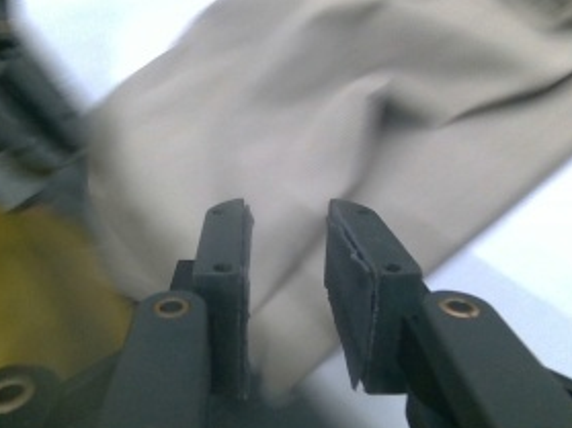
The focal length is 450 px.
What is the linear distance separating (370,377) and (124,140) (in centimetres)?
11.7

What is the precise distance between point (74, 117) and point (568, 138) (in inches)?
6.31

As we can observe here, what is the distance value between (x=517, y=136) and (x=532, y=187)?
0.059 feet

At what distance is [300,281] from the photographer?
0.398 ft

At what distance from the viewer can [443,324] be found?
66 mm

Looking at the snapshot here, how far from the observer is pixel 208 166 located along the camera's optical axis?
142mm

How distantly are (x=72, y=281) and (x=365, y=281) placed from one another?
0.23 m

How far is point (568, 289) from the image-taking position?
0.12 metres

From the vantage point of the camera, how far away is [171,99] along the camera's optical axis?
15.7cm

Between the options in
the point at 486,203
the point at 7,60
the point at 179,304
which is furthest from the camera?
the point at 7,60

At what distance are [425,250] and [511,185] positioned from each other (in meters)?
0.03

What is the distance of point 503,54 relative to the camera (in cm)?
14.6

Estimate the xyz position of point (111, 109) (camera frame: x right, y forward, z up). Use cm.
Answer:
(-6.4, 15.8, 3.8)

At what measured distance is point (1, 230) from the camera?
277 millimetres

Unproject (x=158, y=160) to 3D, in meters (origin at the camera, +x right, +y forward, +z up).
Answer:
(-0.043, 0.147, 0.018)

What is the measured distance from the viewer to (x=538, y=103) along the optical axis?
5.45 inches

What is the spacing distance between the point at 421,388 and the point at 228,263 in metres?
0.04

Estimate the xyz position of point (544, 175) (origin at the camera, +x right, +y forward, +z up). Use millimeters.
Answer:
(68, 124, 10)

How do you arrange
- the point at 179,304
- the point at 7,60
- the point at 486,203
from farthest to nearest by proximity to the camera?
1. the point at 7,60
2. the point at 486,203
3. the point at 179,304

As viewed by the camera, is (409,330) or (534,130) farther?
(534,130)

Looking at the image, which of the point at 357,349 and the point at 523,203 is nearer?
the point at 357,349

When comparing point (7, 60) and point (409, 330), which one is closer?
point (409, 330)

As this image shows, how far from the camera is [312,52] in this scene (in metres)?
0.15
